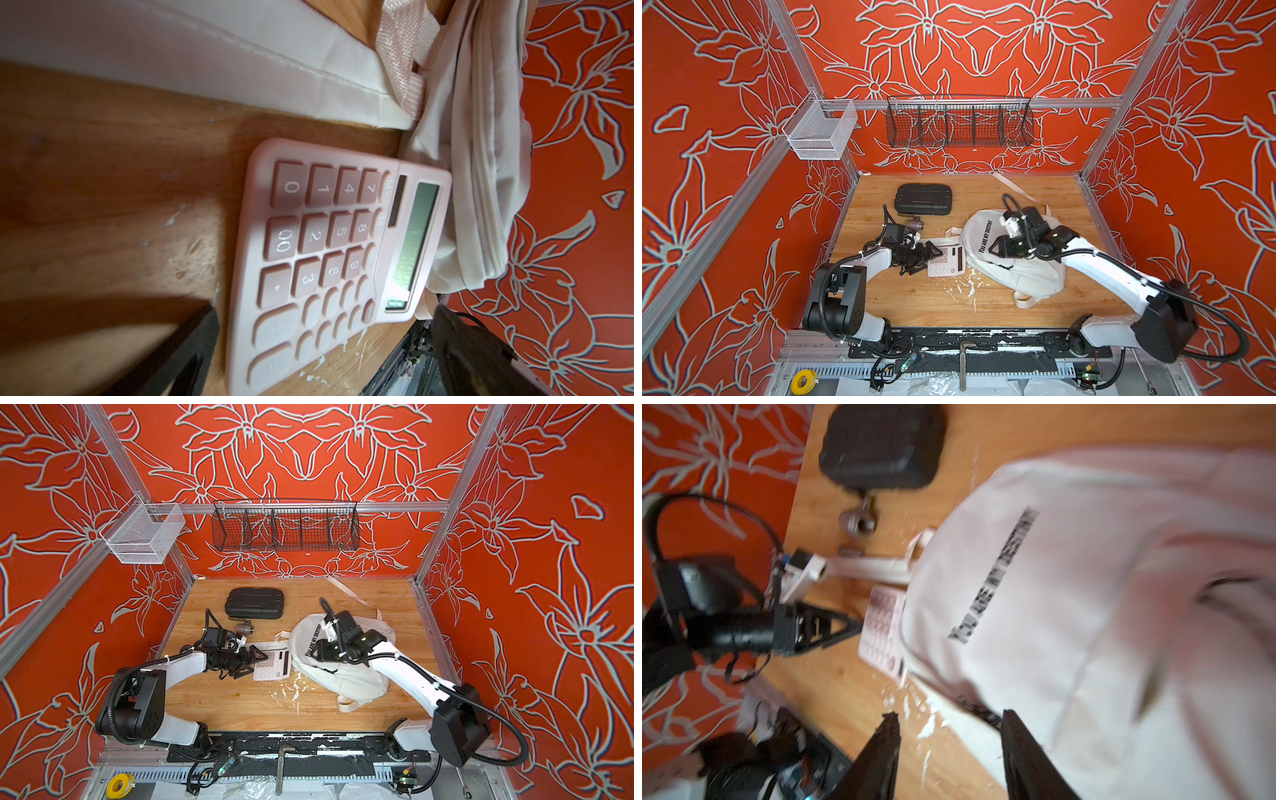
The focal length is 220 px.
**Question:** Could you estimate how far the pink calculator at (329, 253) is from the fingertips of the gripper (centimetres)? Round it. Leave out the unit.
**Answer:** 3

